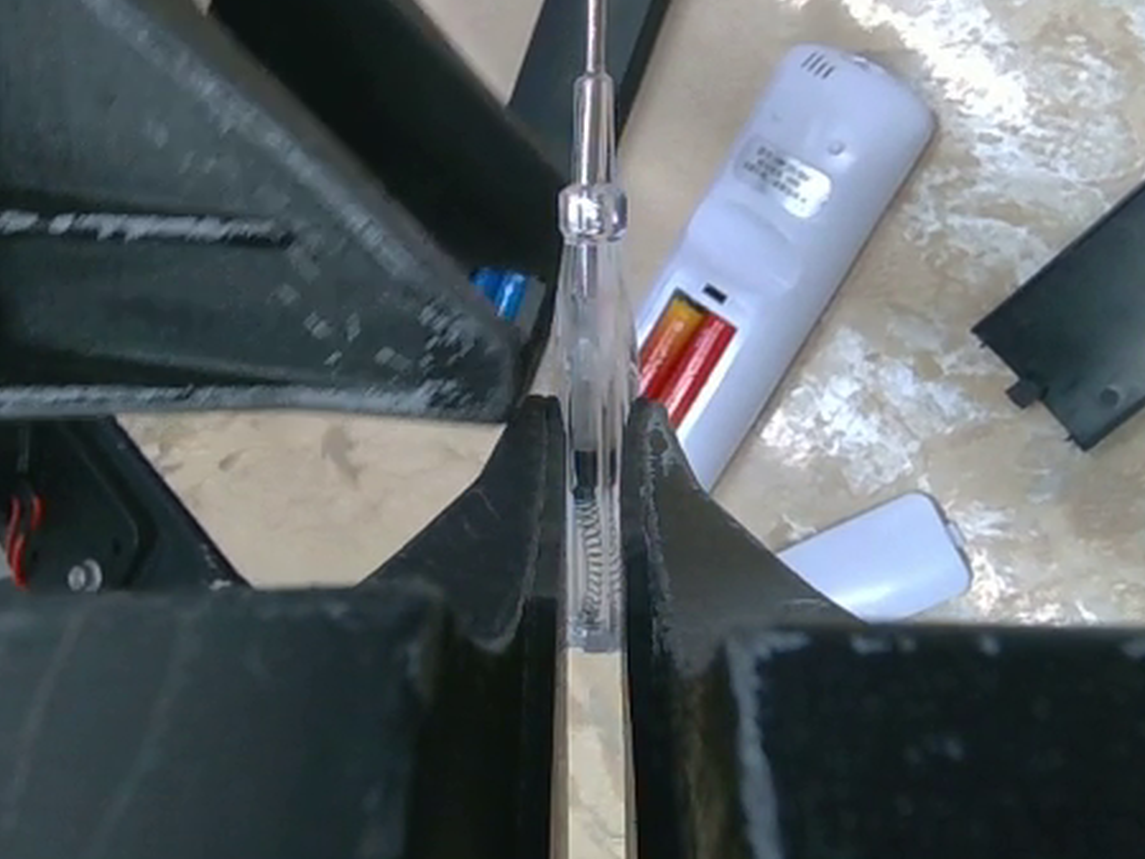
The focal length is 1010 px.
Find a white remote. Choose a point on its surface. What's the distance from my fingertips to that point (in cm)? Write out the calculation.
Where the fingertips would meet: at (597, 422), depth: about 14.9 cm
White remote: at (837, 131), depth: about 25.0 cm
Forward = object depth - fingertip depth = 25.0 - 14.9 = 10.1 cm
Right of the fingertips: about 5.9 cm
Down from the fingertips: about -6.0 cm
Distance = sqrt(forward^2 + right^2 + down^2) = sqrt(10.1^2 + 5.9^2 + (-6.0)^2) = 13.1 cm
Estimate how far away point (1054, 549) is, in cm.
23.9
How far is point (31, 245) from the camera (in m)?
0.125
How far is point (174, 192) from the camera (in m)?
0.121
